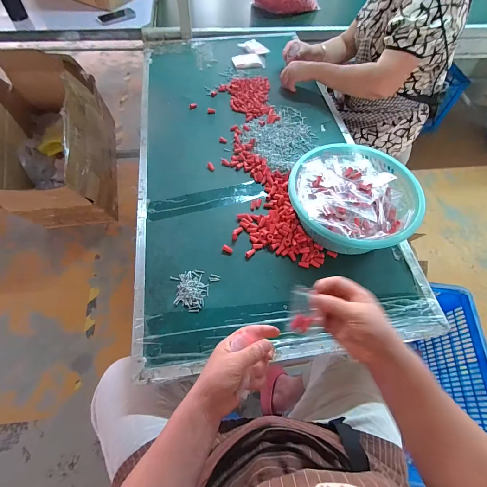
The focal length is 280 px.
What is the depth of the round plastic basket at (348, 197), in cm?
63.1
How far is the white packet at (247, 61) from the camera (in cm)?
101.7
